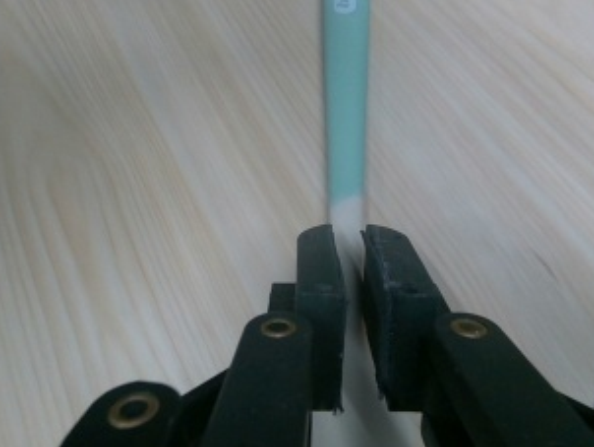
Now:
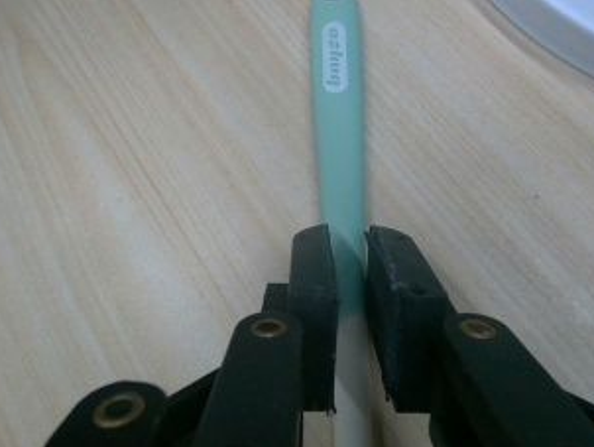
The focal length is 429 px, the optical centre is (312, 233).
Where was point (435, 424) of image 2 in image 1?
on the gripper
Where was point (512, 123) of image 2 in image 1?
out of view
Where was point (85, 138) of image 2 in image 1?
out of view
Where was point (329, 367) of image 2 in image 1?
on the gripper
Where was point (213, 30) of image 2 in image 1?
out of view
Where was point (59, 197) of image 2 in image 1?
out of view
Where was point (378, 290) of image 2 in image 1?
on the gripper
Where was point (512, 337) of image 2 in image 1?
on the gripper
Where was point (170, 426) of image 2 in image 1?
on the gripper
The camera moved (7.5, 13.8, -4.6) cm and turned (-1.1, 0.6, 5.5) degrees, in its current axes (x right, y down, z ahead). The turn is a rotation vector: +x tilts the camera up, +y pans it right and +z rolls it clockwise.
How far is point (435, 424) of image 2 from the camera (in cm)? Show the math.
In image 1: it moves with the camera, so can't triangulate
Estimated depth ≈ 7.1 cm
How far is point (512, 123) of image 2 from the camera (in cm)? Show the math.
In image 1: out of view, so can't triangulate
Estimated depth ≈ 12.1 cm
